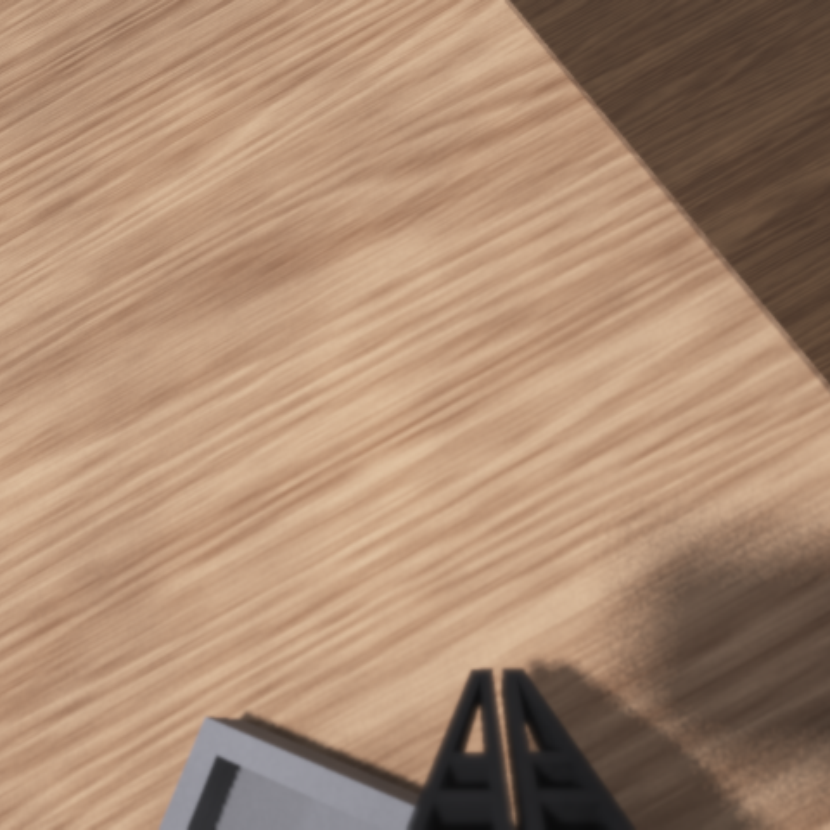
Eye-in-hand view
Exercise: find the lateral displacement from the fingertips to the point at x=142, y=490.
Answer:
left 2.7 inches
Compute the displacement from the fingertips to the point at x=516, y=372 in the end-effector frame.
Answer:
right 0.3 inches, up 1.0 inches, forward 2.3 inches
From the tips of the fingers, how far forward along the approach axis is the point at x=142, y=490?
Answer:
2.4 inches
